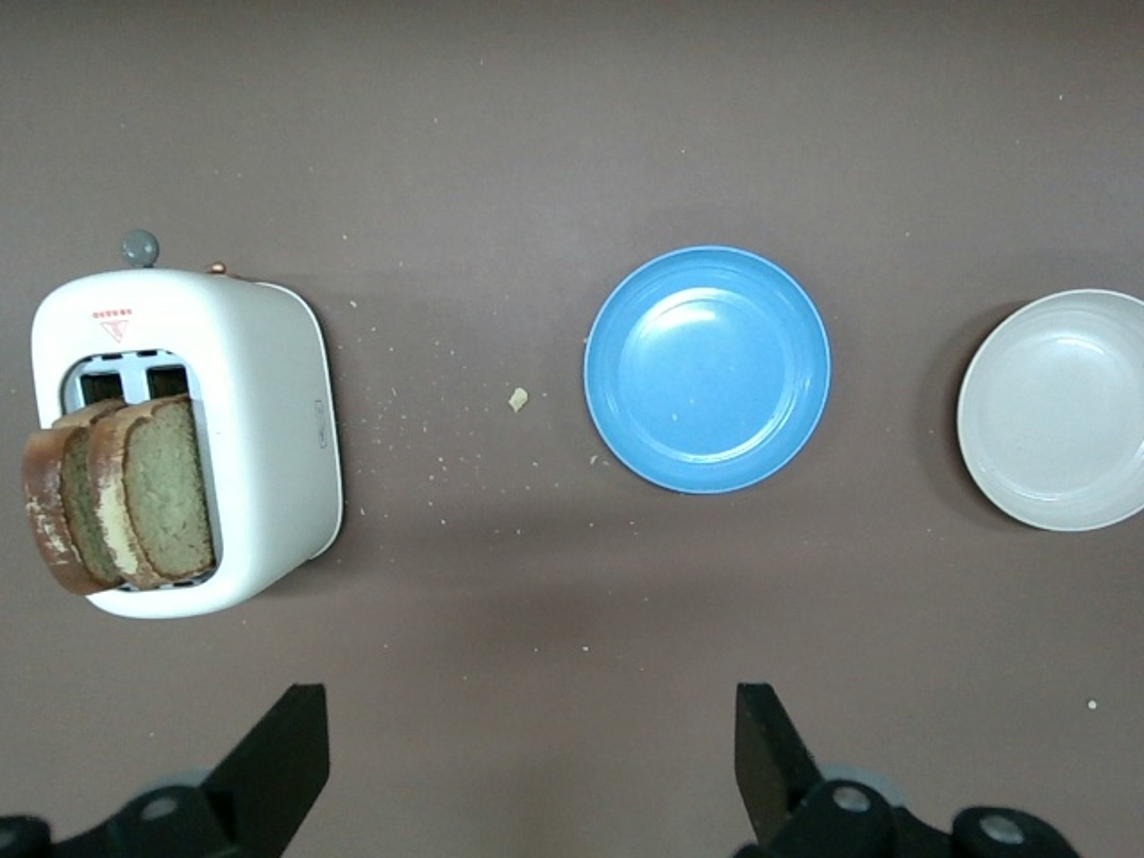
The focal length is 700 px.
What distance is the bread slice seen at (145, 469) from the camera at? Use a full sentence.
Relative to the camera, the bread slice seen at (145, 469) sits at a depth of 0.387 m.
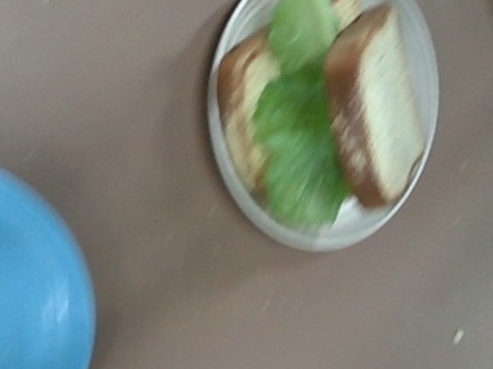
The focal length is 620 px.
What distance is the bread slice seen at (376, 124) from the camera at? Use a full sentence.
Relative to the camera, the bread slice seen at (376, 124) sits at a depth of 0.341 m.
